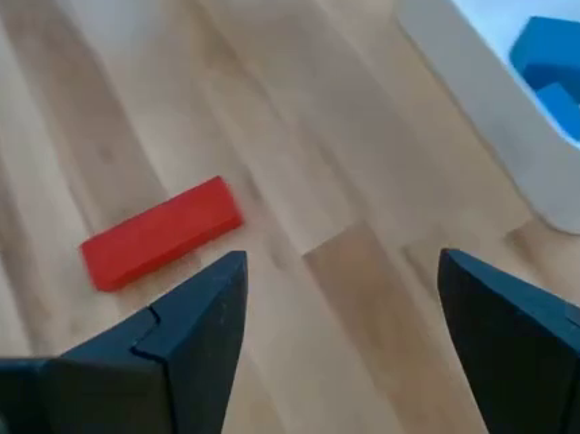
After a 90-degree clockwise rotation of the image, is the red block located at (192, 219) positioned below or above the blue cube located at (560, 104)? -> Above.
Suppose the image were accidentally flipped horizontally. Would the blue cube located at (560, 104) then show up to the left or right of the red block located at (192, 219)? -> Left.
